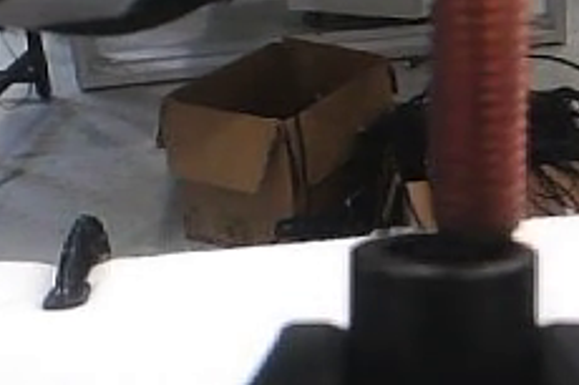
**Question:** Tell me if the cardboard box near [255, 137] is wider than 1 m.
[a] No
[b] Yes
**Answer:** a

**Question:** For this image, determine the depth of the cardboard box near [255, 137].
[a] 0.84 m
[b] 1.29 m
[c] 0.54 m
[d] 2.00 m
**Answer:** d

